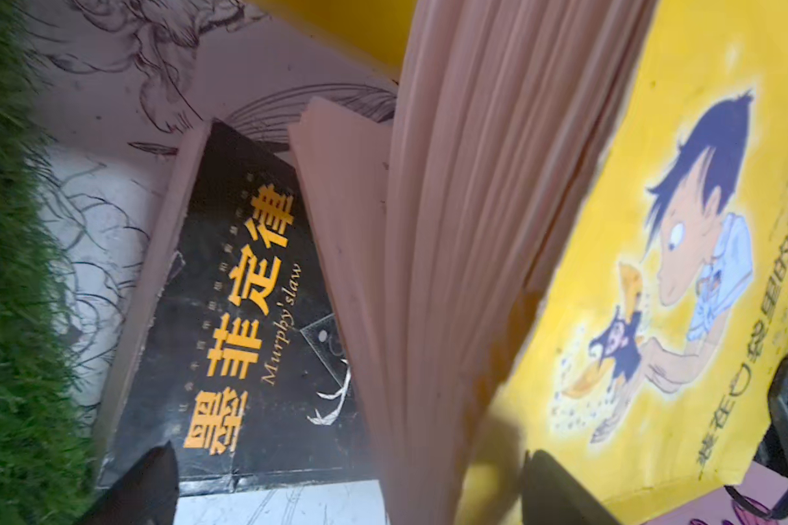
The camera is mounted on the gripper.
<question>Listing them right to left as the camera sees them, which should I name first, the yellow book seen at (577,255) or the dark book seen at (231,371)?</question>
<answer>the yellow book</answer>
<question>Reading the scene left to right like a line of text, which comes first, the yellow book seen at (577,255) or the dark book seen at (231,371)?</question>
<answer>the dark book</answer>
